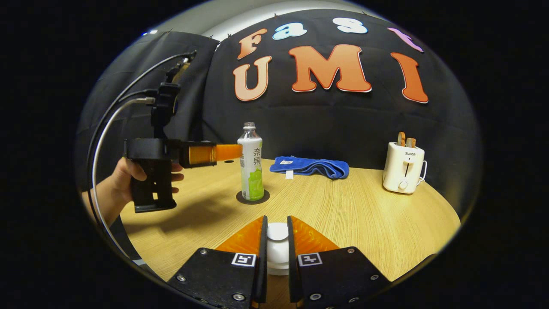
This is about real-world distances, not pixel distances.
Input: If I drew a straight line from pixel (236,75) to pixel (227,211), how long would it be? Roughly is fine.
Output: roughly 0.85 metres
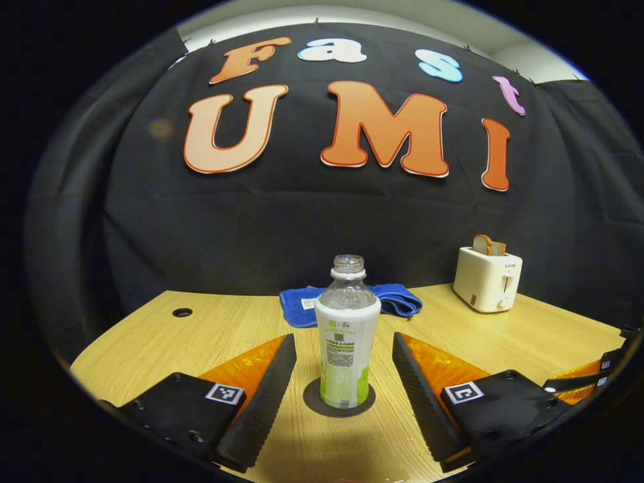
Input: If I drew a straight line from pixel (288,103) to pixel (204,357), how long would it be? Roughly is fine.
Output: roughly 0.62 metres
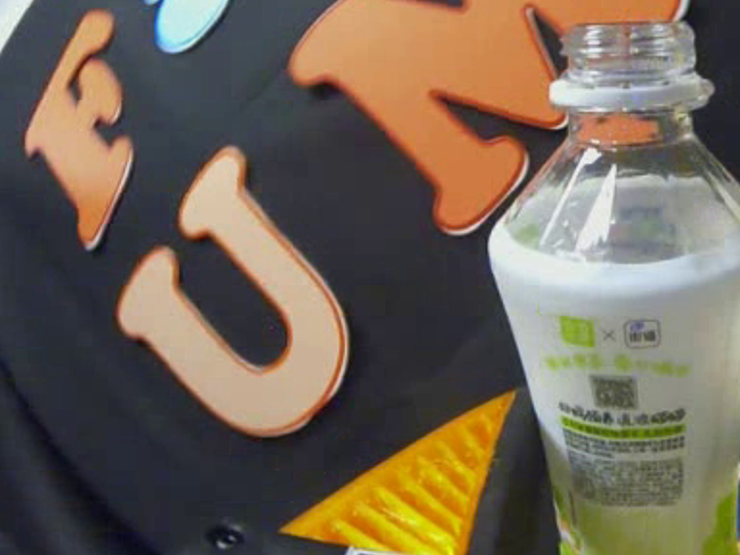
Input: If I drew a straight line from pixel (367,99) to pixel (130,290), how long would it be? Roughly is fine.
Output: roughly 0.40 metres
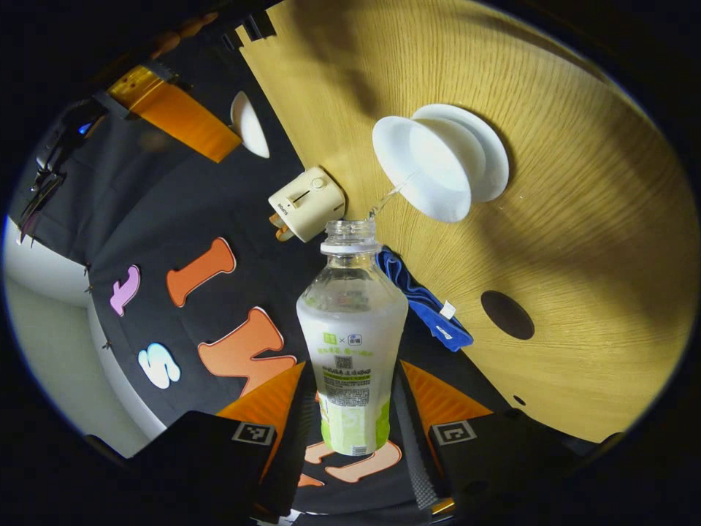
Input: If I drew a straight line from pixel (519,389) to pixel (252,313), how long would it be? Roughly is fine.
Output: roughly 0.73 metres
